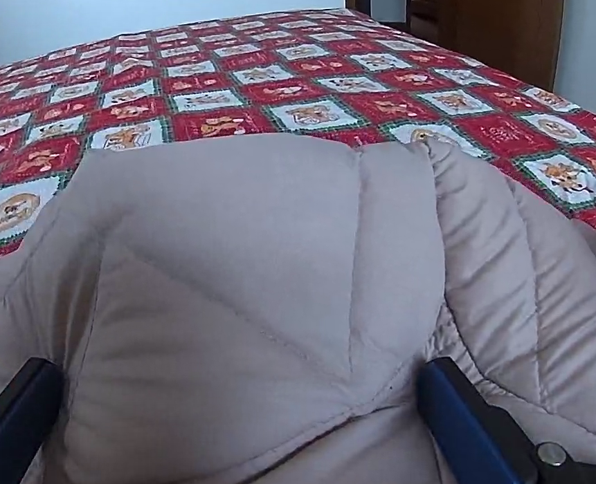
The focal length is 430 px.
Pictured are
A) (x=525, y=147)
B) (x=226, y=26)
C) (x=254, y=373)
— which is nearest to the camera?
(x=254, y=373)

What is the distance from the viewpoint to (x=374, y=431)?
0.099 metres

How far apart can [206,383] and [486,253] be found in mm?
93

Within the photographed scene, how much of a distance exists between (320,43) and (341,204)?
0.682m

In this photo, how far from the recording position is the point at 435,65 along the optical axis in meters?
0.618

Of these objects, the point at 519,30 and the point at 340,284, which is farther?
the point at 519,30

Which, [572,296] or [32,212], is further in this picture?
[32,212]

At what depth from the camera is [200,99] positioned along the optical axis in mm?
503

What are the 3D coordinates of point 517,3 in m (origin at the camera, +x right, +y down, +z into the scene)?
(1.223, -1.248, 1.807)

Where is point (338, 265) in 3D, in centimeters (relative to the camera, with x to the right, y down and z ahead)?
(1.1, 0.6, 11.9)

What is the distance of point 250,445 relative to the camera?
0.299ft

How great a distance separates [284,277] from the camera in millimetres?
115

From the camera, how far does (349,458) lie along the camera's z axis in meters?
0.092

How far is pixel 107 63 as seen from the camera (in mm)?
734

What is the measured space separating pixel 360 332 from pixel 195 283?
0.151ft

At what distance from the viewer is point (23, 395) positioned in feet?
0.257

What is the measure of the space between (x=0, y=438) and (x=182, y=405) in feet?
0.141
